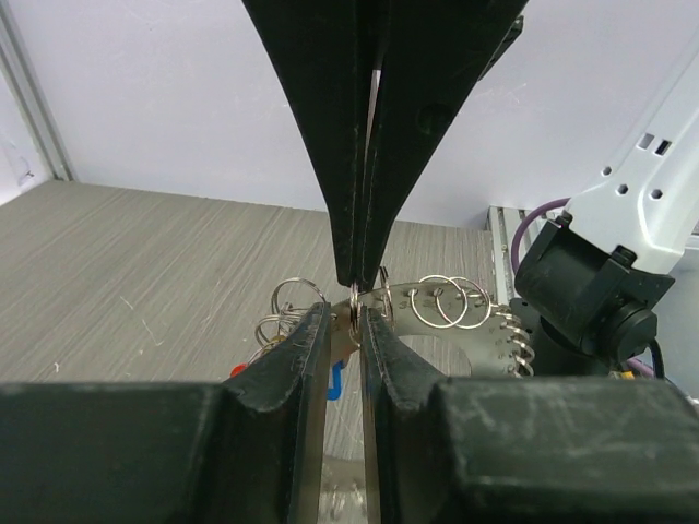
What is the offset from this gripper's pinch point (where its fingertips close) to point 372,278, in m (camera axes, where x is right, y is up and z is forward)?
(0.010, 0.012, 0.000)

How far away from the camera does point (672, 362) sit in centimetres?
39.0

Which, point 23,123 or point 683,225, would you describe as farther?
point 23,123

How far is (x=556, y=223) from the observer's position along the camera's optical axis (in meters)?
0.30

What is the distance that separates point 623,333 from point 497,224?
0.34 meters

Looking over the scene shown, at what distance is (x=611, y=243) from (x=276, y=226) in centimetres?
41.5

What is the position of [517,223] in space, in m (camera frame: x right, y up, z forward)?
(0.234, 0.057, 0.595)

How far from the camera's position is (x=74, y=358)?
1.296 feet

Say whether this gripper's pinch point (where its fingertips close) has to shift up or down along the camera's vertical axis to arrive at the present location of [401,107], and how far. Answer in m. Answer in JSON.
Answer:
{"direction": "up", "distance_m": 0.052}

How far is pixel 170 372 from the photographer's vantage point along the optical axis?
0.38 meters

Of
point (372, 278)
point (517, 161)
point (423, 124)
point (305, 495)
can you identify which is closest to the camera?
point (305, 495)

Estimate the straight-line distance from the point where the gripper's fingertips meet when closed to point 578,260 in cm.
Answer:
20.3

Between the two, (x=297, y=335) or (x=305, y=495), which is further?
(x=297, y=335)

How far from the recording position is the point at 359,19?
80 mm

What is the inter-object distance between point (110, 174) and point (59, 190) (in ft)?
0.28

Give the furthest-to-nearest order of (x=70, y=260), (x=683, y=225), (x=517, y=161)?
(x=517, y=161), (x=70, y=260), (x=683, y=225)

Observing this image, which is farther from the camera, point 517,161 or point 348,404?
point 517,161

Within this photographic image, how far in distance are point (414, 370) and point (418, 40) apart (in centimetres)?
6.4

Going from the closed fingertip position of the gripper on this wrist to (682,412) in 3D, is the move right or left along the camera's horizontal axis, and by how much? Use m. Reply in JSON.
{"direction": "right", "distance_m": 0.029}

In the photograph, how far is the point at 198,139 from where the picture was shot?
65.6 cm

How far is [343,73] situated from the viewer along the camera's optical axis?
0.295 ft

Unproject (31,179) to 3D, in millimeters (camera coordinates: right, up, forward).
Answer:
(-524, 139, 696)

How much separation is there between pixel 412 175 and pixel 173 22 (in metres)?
0.59

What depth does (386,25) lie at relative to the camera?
0.08 metres

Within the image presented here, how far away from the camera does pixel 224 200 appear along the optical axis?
64.7 centimetres

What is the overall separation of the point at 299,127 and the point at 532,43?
0.51 m

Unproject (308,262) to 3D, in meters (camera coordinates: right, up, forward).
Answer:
(-0.049, 0.002, 0.519)
